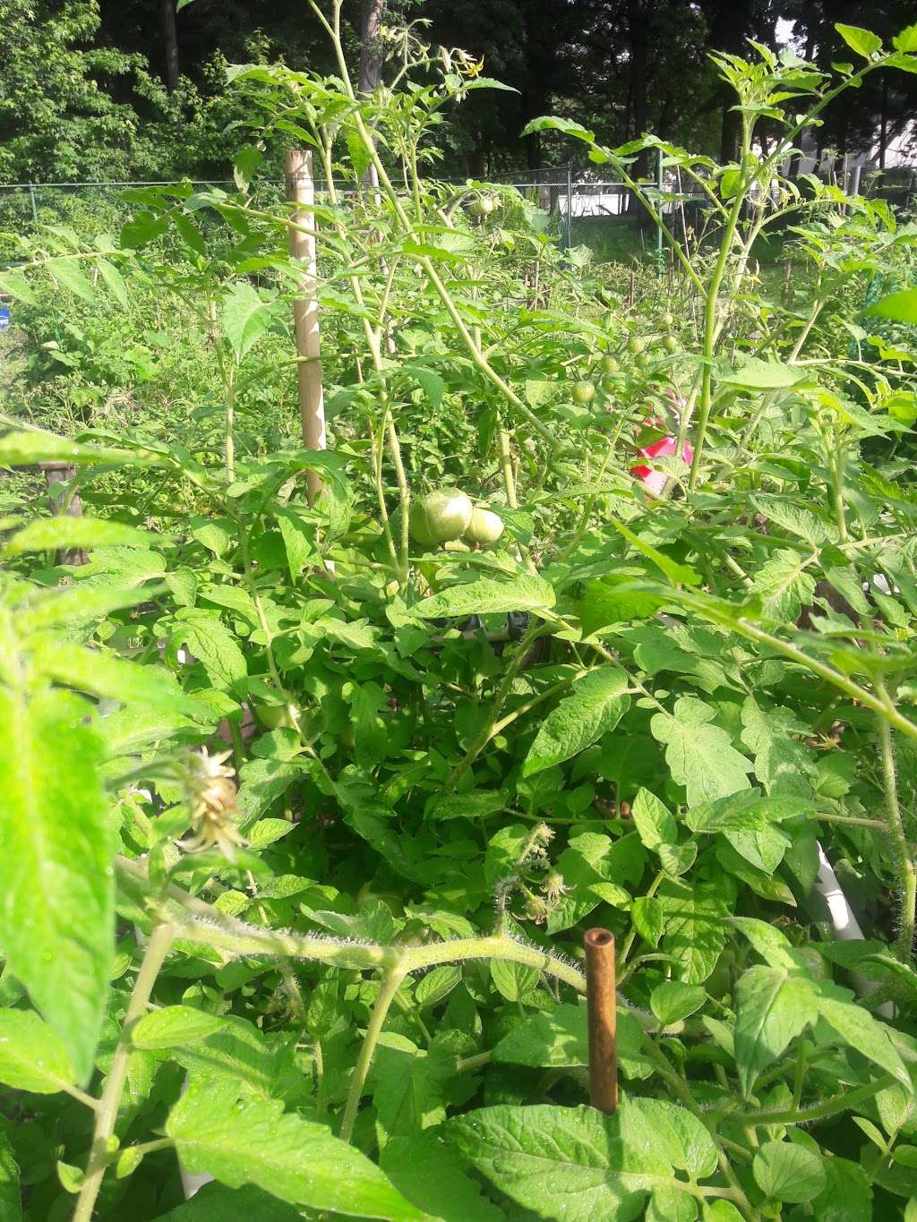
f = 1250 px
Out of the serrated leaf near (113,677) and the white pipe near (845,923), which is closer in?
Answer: serrated leaf
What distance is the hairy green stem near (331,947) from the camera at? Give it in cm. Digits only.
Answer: 67.5
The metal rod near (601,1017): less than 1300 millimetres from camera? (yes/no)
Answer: Yes
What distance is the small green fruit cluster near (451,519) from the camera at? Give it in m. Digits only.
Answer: 1.220
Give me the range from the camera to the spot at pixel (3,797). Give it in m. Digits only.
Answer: 0.447
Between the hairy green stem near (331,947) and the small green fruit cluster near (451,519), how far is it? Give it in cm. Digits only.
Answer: 61.2
